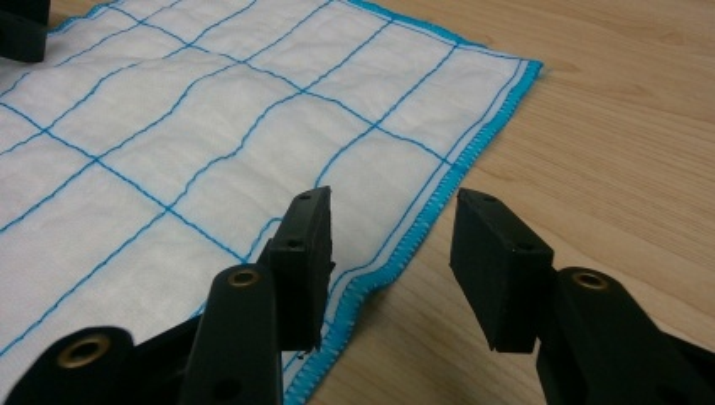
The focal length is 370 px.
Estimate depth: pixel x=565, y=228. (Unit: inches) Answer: Looks like 5.8 inches.
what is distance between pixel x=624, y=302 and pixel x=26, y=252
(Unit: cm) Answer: Close to 19.9 centimetres.
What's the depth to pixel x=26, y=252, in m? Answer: Somewhere near 0.148 metres.
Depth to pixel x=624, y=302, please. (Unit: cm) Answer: It's roughly 6.1 centimetres from the lens.
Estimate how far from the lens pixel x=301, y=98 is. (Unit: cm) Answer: It's about 19.6 centimetres away.
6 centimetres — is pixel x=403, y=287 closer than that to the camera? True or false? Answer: false
